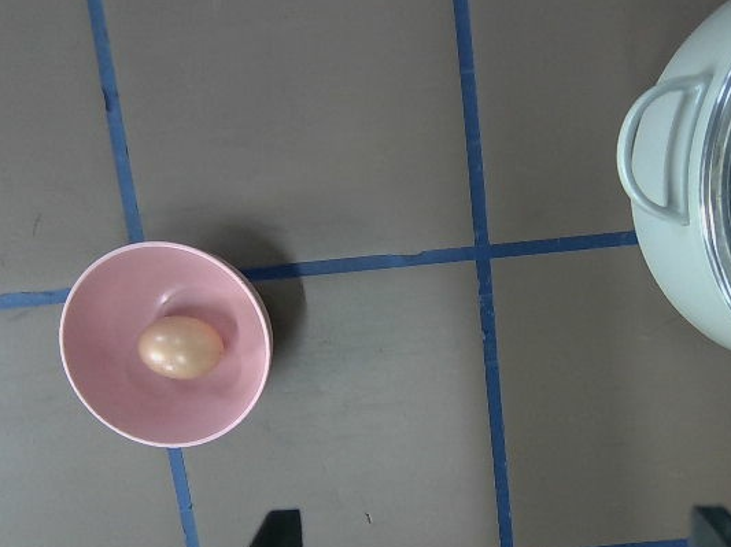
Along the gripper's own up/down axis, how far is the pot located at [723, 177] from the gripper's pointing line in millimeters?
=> up 99
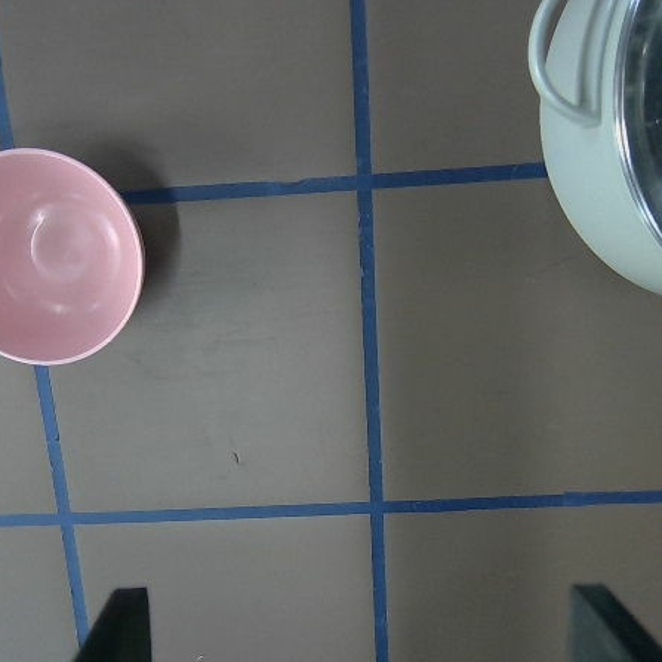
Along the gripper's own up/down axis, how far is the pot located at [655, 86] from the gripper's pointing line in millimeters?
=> up 169
